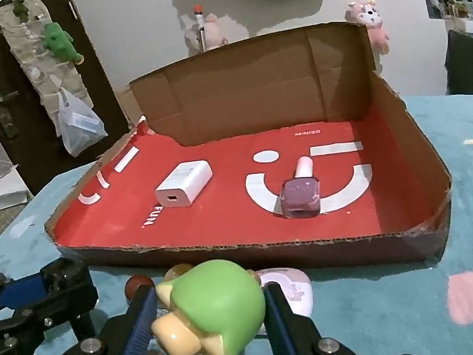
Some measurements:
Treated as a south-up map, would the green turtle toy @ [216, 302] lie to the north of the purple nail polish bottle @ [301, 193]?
Yes.
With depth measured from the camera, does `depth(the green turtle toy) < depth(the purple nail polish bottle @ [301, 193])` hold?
Yes.
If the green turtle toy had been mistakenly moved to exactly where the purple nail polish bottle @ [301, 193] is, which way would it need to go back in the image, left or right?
Left.
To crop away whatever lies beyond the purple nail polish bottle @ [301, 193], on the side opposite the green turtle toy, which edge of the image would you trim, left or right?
Right.
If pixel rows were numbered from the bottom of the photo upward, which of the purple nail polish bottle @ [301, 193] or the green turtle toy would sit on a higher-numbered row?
The purple nail polish bottle.
